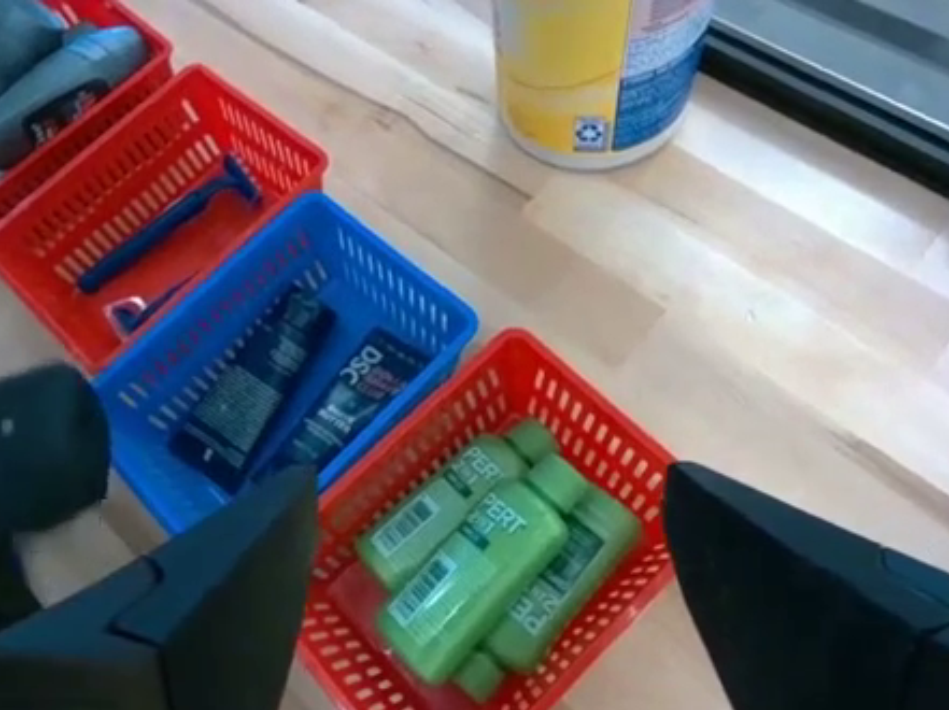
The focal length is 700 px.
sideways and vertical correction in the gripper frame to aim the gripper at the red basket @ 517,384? right: 2.4 cm; down: 5.5 cm
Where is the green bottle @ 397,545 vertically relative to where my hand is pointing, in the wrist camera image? down: 11.1 cm
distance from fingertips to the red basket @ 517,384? 20.9 cm
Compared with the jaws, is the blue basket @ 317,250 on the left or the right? left
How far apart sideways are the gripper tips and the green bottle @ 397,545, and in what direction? left: 2.9 cm
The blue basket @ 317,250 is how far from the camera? 35.6 cm
